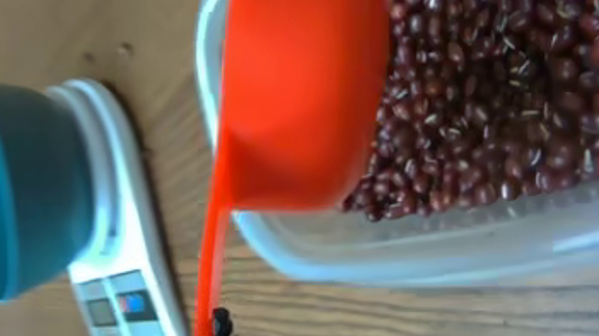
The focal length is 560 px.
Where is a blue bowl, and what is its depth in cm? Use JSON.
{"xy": [14, 137], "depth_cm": 35.0}
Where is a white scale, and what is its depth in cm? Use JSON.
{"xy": [120, 277], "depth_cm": 42.3}
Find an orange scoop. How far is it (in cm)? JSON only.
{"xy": [306, 26], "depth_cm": 9.7}
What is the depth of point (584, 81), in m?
0.141
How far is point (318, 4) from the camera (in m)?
0.099
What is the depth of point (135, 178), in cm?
39.5
